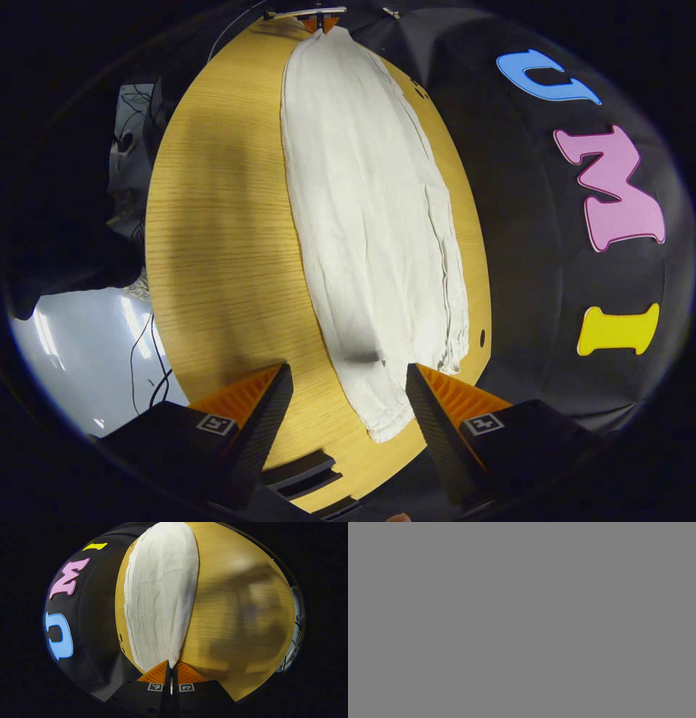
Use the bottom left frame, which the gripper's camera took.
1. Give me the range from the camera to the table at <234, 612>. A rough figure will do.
3 inches
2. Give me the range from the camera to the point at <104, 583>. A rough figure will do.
17 inches
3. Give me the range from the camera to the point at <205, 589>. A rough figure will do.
4 inches
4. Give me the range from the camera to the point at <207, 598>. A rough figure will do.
4 inches
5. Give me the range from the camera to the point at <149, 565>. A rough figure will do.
6 inches
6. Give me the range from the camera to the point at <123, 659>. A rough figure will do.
23 inches
